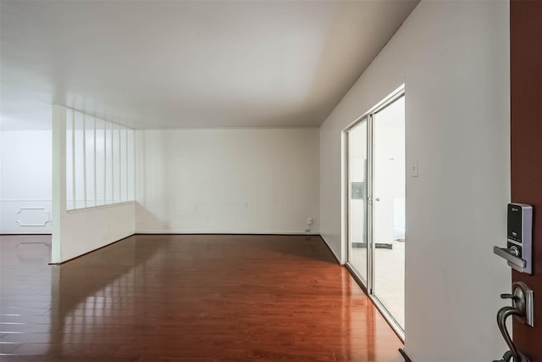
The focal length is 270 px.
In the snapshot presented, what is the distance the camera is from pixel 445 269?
150 cm

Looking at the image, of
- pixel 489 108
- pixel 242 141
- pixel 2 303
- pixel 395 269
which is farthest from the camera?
pixel 242 141

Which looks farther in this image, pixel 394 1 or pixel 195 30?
pixel 195 30

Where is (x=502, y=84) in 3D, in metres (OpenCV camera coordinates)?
(0.96, -0.40, 1.10)

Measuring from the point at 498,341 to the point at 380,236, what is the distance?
421cm

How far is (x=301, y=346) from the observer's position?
83.4 inches

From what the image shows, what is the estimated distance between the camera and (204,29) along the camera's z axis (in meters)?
2.12

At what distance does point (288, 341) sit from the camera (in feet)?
7.16

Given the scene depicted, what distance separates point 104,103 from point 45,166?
150 inches

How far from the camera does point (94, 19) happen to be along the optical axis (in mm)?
2006

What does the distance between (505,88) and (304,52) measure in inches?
70.1

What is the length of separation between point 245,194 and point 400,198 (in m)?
3.76

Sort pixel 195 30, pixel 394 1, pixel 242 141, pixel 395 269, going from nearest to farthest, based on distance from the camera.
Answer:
pixel 394 1, pixel 195 30, pixel 395 269, pixel 242 141

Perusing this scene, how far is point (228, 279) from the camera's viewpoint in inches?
141

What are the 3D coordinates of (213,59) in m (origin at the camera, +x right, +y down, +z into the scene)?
(-0.57, -1.22, 2.67)

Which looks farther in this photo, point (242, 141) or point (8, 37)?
point (242, 141)

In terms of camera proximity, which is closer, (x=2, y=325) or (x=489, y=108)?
(x=489, y=108)

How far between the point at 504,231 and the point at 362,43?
1.87 meters

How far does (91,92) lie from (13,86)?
0.87 meters

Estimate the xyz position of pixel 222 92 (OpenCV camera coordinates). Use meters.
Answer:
(-0.68, -1.24, 3.74)

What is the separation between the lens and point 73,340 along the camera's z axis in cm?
223

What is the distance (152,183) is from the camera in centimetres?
666

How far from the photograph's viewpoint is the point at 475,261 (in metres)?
1.27
